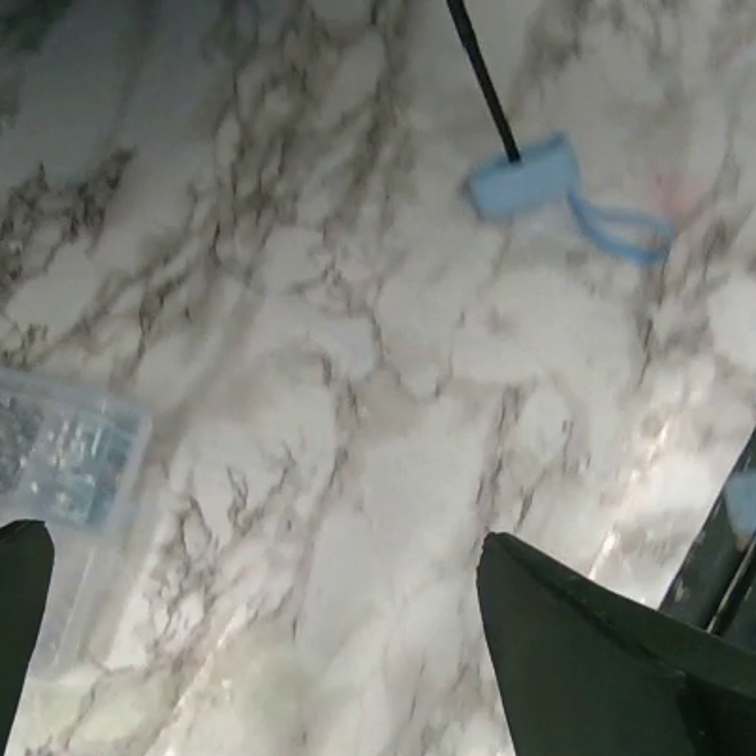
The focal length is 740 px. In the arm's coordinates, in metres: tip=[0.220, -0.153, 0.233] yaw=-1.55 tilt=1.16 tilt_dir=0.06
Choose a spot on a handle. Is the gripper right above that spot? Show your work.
Handle: pixel (519, 179)
Spot straight below the gripper: (313, 623)
Offset right in the picture ≈ 0.112 m
Offset up in the picture ≈ 0.226 m
Picture right, in the arm's axes = (cos(yaw), sin(yaw)) = (cos(-1.55), sin(-1.55)) = (0.021, -1.000)
Picture up, in the arm's axes = (-sin(yaw), cos(yaw)) = (1.000, 0.021)
Move = offset right · picture right + offset up · picture up = 0.112 · (0.021, -1.000) + 0.226 · (1.000, 0.021) = (0.228, -0.107) m
New position = tip + move = (0.220, -0.153) + (0.228, -0.107) = (0.448, -0.260) m
Length of the move = √(0.228² + (-0.107)²) = 0.252 m
Lined up (within 0.02 m)? 0.252 ≥ 0.02, so no
